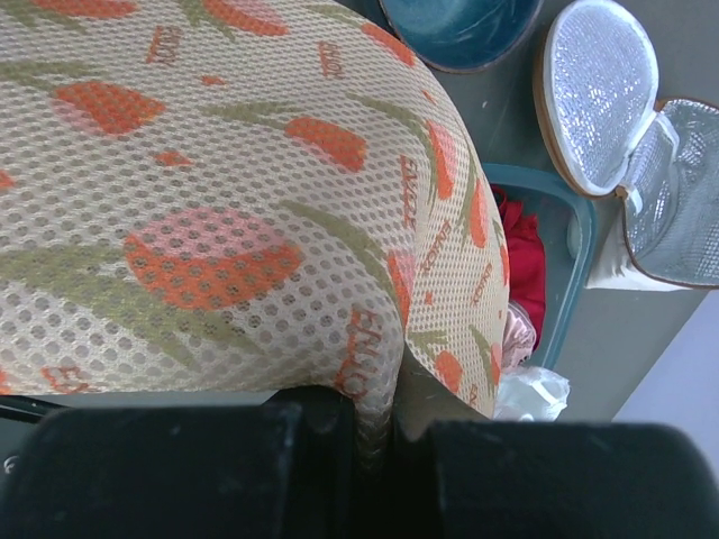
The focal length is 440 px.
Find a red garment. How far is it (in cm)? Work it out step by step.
Pixel: (528, 264)
Opposite edges: (515, 201), (537, 344)
Size in pixels = √((537 − 515)² + (344 − 201)²) = 145 px
True size ≈ 14.4 cm
Distance from the camera = focal length × true size / size in pixels = 440 × 14.4 / 145 = 43.7 cm
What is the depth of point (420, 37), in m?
0.325
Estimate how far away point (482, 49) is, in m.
0.315
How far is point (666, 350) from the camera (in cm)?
73.6
